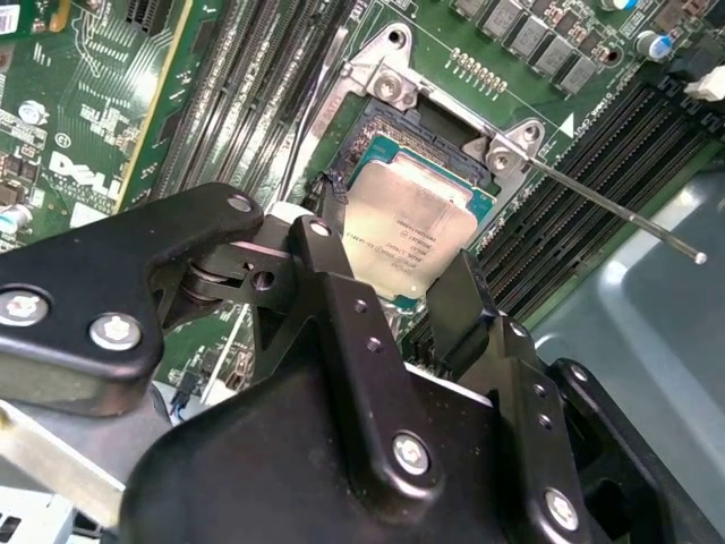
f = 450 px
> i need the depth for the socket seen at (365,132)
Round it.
About 15 cm.
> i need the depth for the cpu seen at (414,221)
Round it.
About 15 cm.
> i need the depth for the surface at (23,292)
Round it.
About 6 cm.
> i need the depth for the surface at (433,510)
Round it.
About 6 cm.
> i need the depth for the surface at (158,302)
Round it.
About 9 cm.
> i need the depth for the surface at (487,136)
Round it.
About 15 cm.
